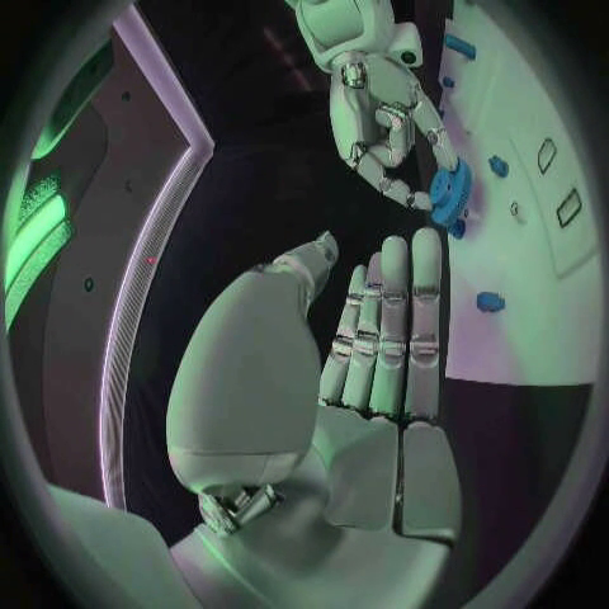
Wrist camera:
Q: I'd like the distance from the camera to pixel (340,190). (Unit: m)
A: approximately 0.804 m
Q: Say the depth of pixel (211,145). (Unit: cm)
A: approximately 136.7 cm
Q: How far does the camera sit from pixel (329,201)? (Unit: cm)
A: approximately 81.0 cm
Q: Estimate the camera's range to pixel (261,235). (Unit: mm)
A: approximately 879 mm
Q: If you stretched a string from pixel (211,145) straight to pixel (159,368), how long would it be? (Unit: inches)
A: approximately 69.4 in
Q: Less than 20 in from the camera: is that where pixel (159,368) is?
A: no
